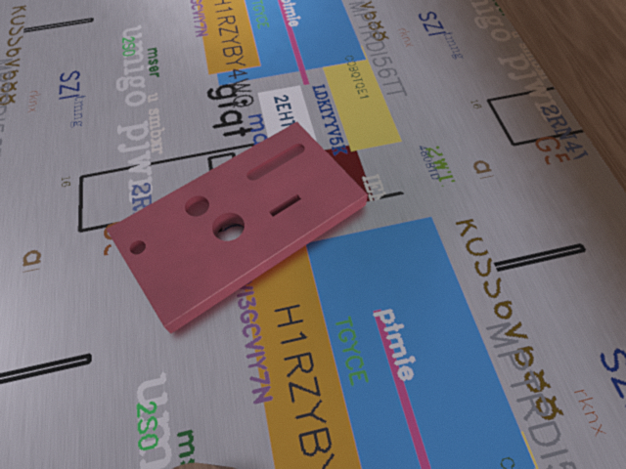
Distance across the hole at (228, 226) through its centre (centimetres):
2.3 cm
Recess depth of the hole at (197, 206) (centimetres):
0.7 cm
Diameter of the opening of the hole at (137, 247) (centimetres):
1.1 cm
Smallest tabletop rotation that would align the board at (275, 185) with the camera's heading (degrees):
55 degrees
